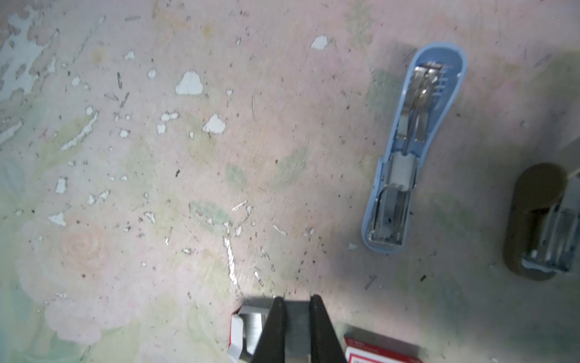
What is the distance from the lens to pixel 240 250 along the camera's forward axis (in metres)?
0.147

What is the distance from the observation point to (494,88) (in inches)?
5.42

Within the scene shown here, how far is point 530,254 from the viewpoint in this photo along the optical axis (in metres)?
0.123

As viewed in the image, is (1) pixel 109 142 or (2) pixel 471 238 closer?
(2) pixel 471 238

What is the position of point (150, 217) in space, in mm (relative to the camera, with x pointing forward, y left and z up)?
(153, 108, -20)

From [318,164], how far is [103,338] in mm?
202

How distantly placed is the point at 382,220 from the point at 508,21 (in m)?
0.153

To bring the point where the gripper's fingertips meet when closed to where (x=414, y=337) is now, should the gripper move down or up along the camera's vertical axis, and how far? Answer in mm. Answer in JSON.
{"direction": "down", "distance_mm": 42}

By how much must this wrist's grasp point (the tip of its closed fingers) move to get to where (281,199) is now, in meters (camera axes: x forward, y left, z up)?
(0.052, 0.008, 0.044)

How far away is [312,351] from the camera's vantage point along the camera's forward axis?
71mm

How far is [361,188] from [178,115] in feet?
0.470

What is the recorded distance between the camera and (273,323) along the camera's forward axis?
0.076 meters

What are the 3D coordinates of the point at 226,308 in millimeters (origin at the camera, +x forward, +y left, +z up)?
(147, 50, -80)

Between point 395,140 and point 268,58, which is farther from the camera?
point 268,58

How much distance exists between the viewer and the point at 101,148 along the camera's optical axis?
157 millimetres

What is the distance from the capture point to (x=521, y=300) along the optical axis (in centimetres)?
13.3

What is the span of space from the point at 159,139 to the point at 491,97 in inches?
9.31

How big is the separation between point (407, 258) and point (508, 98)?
0.399 feet

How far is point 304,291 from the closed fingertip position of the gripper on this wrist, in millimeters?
52

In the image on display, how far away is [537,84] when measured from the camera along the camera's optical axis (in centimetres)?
13.6

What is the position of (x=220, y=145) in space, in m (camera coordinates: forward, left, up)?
(0.150, 0.055, 0.030)

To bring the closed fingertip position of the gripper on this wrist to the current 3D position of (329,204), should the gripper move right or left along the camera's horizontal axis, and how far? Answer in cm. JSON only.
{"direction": "right", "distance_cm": 2.5}

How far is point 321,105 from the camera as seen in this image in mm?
146

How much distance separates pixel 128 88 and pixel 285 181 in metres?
0.139
